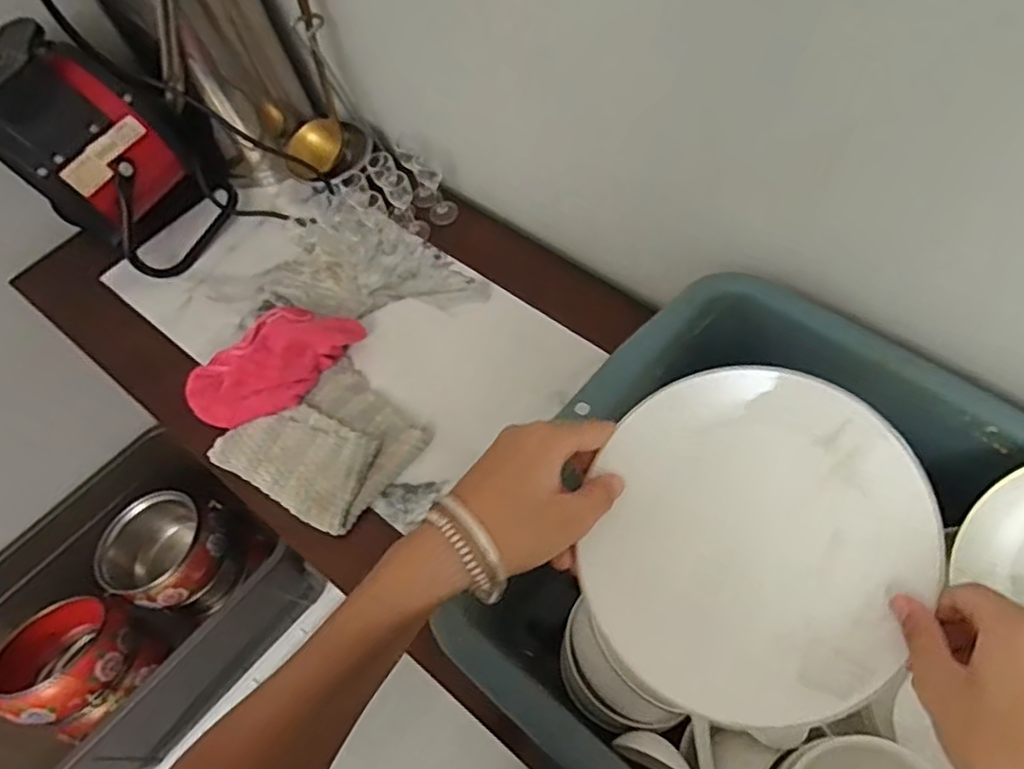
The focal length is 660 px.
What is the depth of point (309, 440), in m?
0.651
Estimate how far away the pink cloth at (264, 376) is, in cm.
69.3
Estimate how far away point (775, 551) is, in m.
0.347
